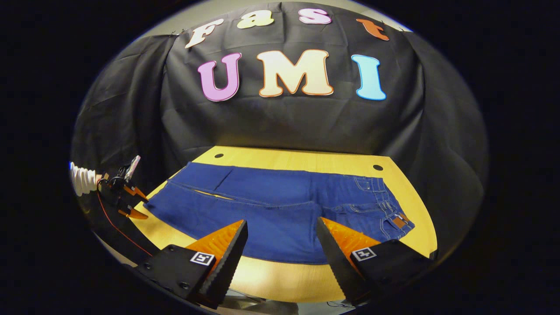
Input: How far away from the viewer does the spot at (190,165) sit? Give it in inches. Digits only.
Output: 24.5
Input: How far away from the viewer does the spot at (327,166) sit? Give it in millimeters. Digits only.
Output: 576
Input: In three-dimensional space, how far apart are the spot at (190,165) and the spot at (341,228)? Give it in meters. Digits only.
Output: 0.728
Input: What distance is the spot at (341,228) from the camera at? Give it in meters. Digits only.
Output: 0.117
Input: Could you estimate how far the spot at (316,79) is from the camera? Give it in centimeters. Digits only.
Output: 52.0
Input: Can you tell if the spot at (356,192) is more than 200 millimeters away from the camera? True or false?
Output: true
